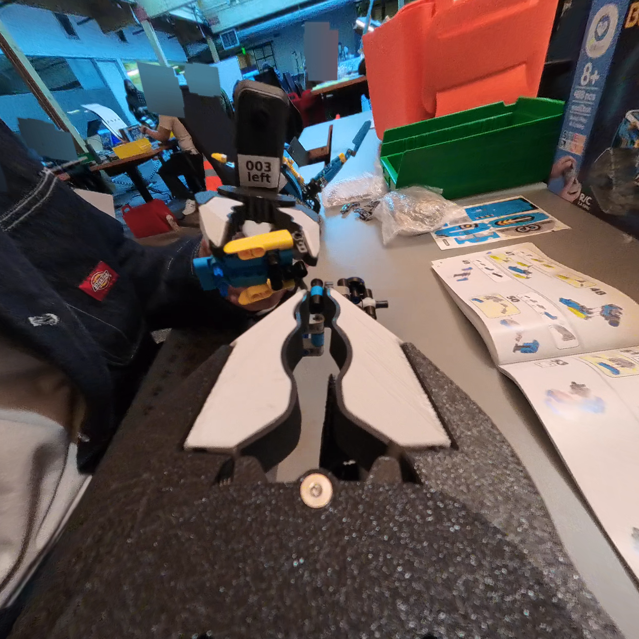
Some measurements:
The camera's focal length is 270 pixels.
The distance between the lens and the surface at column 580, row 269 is 310 mm.
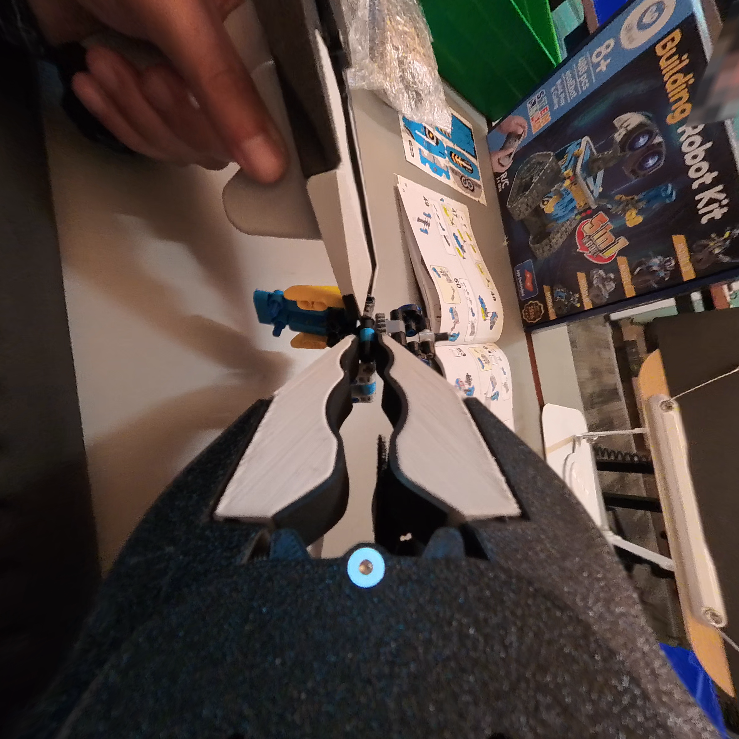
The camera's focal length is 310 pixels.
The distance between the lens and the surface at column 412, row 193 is 332 mm.
